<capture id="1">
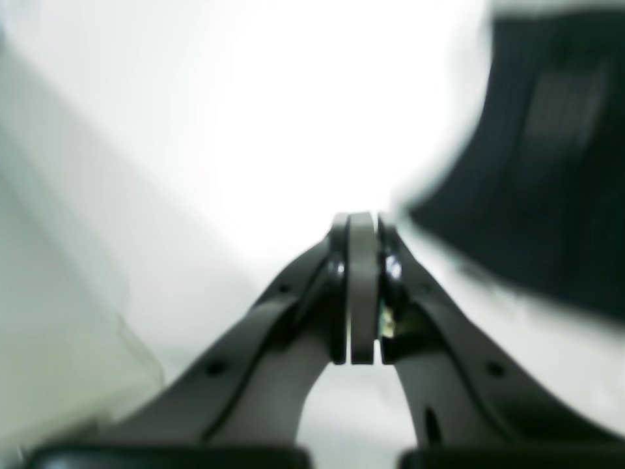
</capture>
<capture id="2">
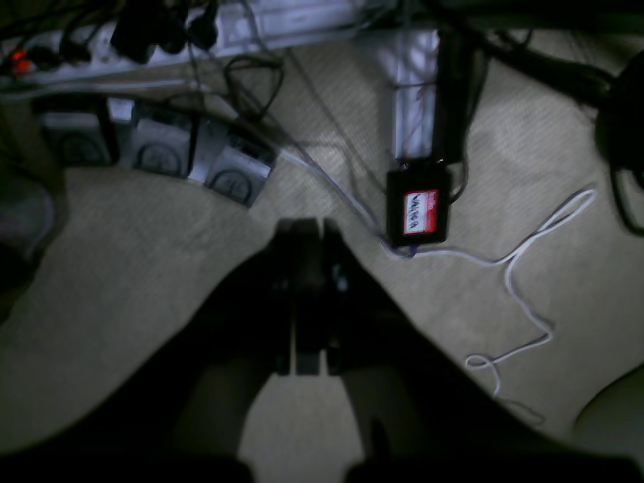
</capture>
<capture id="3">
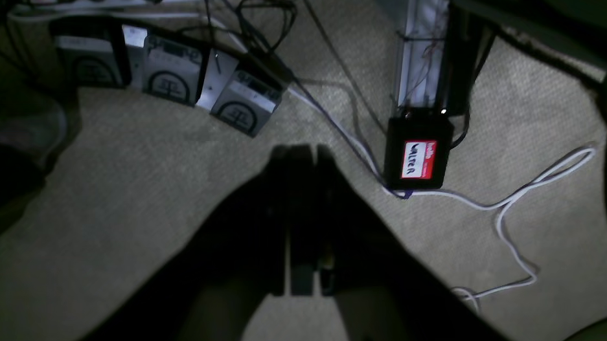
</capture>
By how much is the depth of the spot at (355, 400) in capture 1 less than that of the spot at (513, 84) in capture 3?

36.8 cm

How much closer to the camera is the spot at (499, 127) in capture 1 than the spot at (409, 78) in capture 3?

34.6 cm

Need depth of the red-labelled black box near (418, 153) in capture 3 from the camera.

60.3 cm

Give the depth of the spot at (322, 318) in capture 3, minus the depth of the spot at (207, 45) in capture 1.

67.3 cm

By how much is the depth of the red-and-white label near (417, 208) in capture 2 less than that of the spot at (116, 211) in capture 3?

21.7 cm

